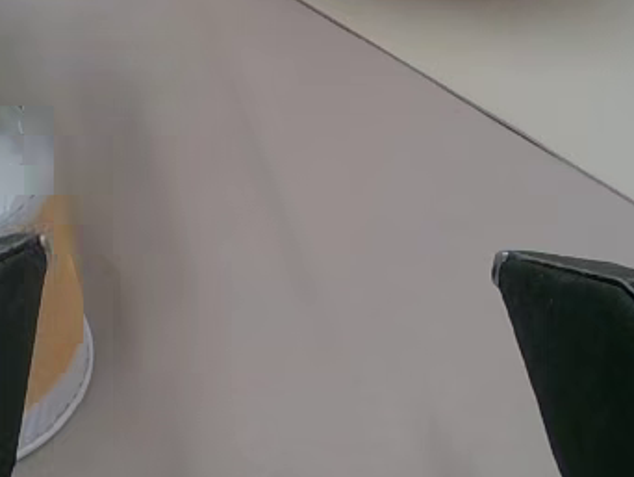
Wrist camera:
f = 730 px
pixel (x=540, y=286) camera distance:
9.5cm.
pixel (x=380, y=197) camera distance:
28.8cm.
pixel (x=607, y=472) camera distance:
8.2cm.
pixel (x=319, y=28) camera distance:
35.8cm.
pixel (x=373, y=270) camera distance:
26.2cm.
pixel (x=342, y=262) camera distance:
26.2cm.
